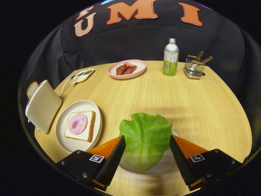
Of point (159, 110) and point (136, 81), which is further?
point (136, 81)

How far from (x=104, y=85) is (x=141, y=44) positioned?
1.308ft

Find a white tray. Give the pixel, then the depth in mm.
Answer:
(163, 166), 113 mm

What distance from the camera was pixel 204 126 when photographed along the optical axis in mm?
157

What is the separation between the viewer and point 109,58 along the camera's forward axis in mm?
668

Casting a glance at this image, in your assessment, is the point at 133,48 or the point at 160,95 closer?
the point at 160,95

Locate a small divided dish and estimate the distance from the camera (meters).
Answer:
[82,75], 0.494 meters

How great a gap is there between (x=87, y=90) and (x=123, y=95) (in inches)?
7.71

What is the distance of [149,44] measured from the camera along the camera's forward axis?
47.6cm

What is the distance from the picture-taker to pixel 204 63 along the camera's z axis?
0.225m

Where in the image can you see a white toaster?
(43, 106)

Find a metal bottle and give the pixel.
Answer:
[171, 57]

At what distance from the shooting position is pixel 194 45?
36.2 cm

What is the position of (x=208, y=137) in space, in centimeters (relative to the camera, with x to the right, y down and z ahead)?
(17.9, 11.0, 13.1)

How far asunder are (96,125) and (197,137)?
0.835 feet

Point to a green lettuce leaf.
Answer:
(145, 130)

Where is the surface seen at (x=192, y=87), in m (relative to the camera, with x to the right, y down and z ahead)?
(0.219, -0.047, 0.263)

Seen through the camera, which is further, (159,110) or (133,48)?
(133,48)

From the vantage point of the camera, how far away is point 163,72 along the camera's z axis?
13.60 inches

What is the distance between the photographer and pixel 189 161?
4.9 cm

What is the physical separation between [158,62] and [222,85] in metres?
0.369

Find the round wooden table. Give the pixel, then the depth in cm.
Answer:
[203, 108], 19.3 cm

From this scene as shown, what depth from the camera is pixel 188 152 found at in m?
0.067
